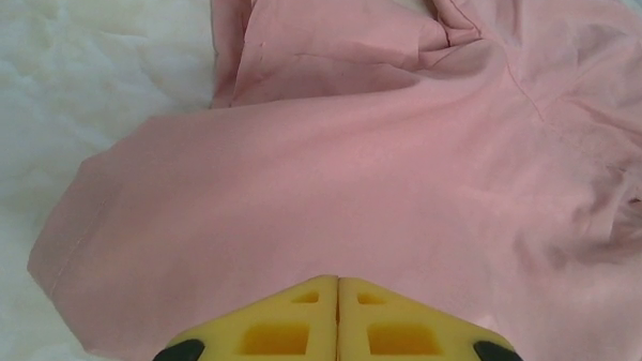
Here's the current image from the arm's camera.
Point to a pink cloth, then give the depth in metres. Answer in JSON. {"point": [353, 174], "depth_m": 0.23}
